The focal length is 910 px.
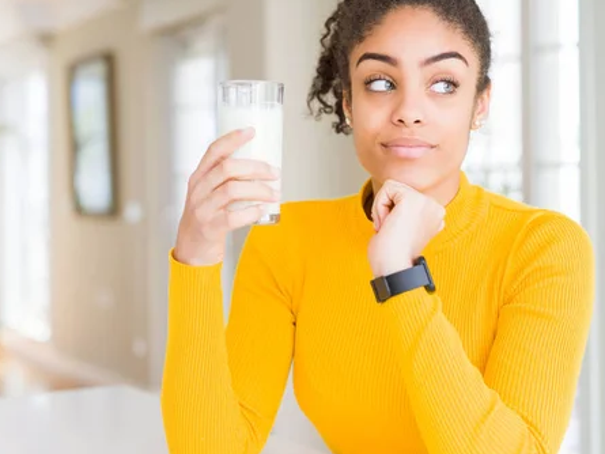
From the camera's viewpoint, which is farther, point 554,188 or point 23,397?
point 554,188

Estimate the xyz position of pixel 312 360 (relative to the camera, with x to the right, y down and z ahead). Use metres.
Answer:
(0.01, 0.19, 1.29)

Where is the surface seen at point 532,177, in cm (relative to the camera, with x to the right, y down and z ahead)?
(83, -18, 328)

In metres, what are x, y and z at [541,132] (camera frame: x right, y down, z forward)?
(0.86, -0.34, 3.26)

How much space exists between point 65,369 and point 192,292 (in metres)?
6.15

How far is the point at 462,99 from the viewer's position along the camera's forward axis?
1.18 m

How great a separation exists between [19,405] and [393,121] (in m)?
0.89

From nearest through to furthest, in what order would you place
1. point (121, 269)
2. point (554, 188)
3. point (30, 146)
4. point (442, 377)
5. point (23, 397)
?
1. point (442, 377)
2. point (23, 397)
3. point (554, 188)
4. point (121, 269)
5. point (30, 146)

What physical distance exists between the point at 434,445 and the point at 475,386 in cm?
8

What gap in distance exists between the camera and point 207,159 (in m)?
1.06

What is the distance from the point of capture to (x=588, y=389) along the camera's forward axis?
2978mm

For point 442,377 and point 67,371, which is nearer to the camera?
point 442,377

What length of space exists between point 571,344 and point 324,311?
0.36 metres

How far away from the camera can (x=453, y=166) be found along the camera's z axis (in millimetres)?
1217

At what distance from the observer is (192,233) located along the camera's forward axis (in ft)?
3.56

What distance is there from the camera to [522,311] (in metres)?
1.10

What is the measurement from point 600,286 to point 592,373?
29 cm

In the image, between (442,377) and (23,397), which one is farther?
(23,397)

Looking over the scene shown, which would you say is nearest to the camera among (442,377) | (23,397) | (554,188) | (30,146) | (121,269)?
(442,377)

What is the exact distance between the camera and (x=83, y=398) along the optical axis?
5.48ft

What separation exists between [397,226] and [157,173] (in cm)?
499

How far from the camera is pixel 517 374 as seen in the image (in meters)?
1.06

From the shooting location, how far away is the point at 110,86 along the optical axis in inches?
253
